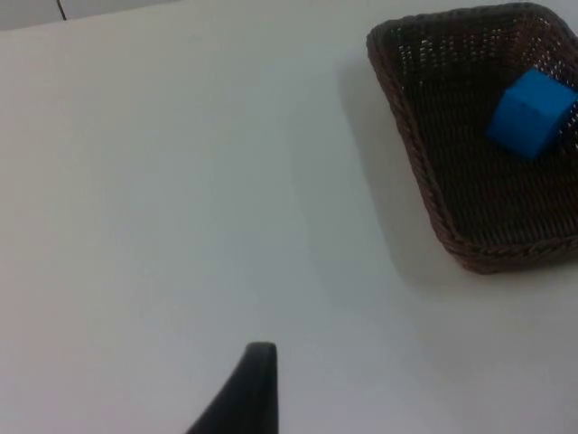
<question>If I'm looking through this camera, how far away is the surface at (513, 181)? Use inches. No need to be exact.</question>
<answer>Roughly 20in</answer>
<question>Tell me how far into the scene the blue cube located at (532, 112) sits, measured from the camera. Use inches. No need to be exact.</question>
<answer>Roughly 19in</answer>
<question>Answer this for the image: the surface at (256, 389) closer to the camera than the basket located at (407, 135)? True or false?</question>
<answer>True</answer>
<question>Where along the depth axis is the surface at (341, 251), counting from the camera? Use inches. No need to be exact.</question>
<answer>Roughly 19in</answer>
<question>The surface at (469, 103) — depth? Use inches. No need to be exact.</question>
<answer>Roughly 22in</answer>
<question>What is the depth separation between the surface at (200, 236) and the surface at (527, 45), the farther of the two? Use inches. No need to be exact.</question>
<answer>Roughly 3in</answer>
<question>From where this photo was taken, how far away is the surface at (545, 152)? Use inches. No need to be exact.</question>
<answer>Roughly 20in</answer>
